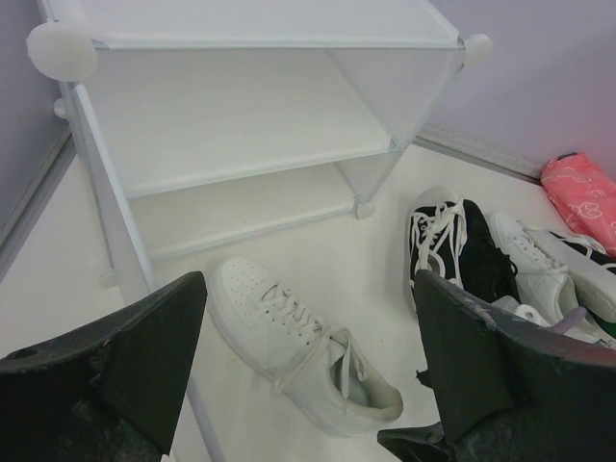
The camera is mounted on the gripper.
In a horizontally flipped copy of this photo, is the white sneaker near <313, 361> to the right or left of the black sneaker near <449, 241>? Return JSON.
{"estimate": "right"}
When shrinking the frame from the right edge only, which survives the crop longest, the white sneaker near <313, 361> or the black sneaker near <449, 241>? Return JSON.
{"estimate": "the white sneaker"}
